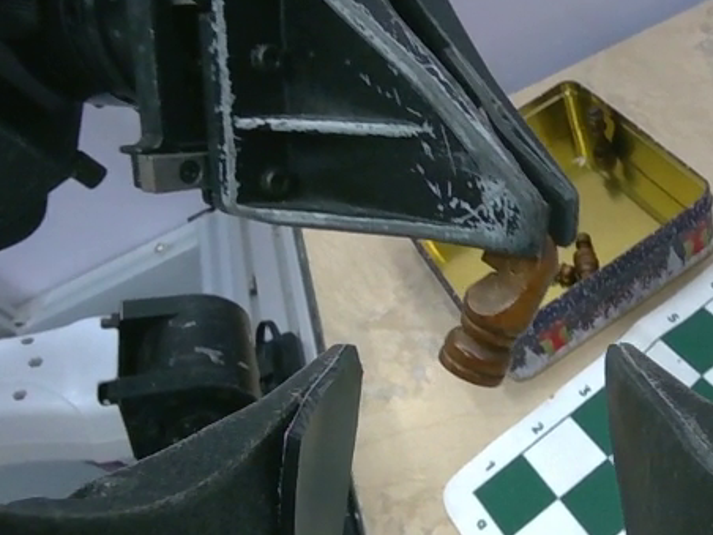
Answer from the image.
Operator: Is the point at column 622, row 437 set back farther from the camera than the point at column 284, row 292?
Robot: No.
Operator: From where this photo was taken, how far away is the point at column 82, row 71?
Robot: 0.235 m.
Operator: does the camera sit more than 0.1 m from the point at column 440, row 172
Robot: Yes.
